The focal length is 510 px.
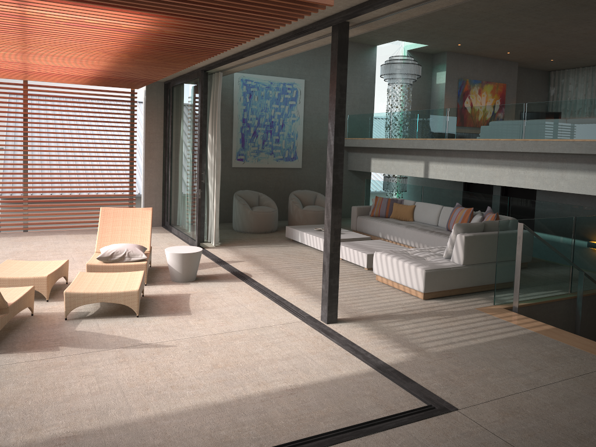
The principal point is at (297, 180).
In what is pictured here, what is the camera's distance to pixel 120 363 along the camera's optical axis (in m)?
4.07

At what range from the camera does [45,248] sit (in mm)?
8162

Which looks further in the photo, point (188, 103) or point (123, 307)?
point (188, 103)

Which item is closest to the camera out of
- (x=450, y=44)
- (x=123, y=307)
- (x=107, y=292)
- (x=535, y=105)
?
(x=107, y=292)

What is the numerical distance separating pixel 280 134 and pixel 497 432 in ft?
29.7

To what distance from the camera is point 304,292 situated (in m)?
6.16

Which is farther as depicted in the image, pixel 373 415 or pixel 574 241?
pixel 574 241

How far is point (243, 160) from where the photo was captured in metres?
11.4

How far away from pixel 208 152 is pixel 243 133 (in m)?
2.55

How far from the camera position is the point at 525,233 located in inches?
238

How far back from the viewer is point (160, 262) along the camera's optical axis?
7.49m

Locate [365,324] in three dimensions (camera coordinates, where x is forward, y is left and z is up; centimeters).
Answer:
(511, -67, -143)

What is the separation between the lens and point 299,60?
11.8m

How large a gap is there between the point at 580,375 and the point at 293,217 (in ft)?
23.1

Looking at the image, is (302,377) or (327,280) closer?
(302,377)

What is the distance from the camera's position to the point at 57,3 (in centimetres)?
388

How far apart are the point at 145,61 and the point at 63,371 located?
13.1 ft

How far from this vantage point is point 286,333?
4.85 metres

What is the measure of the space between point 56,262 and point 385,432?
4535 millimetres

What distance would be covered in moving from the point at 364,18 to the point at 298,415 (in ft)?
11.2

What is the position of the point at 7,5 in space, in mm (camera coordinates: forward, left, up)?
(3998, 2260, 1359)

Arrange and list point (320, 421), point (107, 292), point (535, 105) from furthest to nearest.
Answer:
point (535, 105), point (107, 292), point (320, 421)

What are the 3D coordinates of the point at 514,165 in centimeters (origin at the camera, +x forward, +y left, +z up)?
(833, -351, 24)
